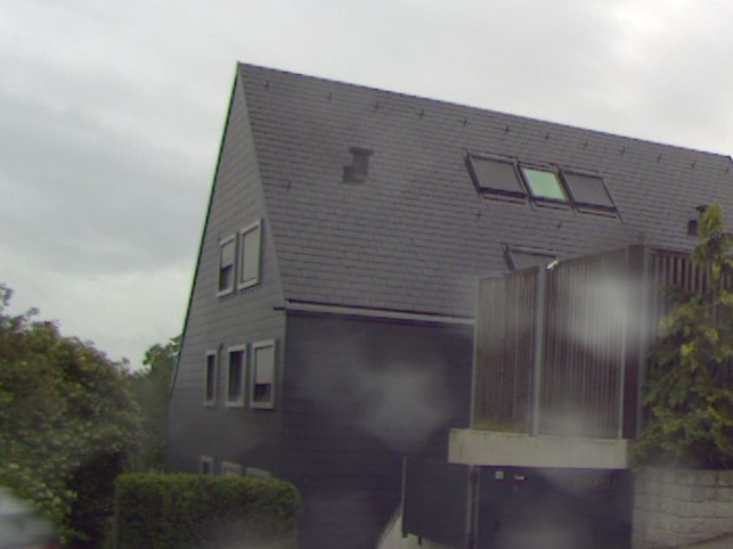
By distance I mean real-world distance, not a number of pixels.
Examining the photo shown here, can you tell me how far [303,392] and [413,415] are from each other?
252 cm

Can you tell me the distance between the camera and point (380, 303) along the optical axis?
25165 mm

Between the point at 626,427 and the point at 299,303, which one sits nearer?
the point at 626,427

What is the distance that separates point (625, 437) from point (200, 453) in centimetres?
1053

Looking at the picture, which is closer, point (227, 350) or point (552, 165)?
point (227, 350)

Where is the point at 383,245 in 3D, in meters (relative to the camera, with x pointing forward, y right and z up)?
(26.74, 0.43, 0.64)

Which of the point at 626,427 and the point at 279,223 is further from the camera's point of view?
the point at 279,223

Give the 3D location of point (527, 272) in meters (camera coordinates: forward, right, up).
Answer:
(15.67, 2.24, 0.03)

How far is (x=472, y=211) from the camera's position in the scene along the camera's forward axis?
28.9 metres

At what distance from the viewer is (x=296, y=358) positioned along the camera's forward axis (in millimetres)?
24363

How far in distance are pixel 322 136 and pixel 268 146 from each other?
151 cm

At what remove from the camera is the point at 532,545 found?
12.5 meters

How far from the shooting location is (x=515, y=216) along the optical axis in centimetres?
2908

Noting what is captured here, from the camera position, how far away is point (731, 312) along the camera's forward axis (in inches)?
487

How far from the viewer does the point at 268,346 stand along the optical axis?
977 inches

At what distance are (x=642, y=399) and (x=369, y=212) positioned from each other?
49.2ft

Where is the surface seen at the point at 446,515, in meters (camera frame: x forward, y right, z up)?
(12.43, 0.88, -2.58)

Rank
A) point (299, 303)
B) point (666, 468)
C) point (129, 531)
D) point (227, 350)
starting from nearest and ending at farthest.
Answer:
point (129, 531), point (666, 468), point (299, 303), point (227, 350)

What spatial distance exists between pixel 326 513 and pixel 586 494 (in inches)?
398

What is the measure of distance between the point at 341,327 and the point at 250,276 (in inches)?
138

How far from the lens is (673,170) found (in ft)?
110

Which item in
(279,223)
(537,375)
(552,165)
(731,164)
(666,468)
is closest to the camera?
(666,468)

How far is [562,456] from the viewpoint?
14.0 meters
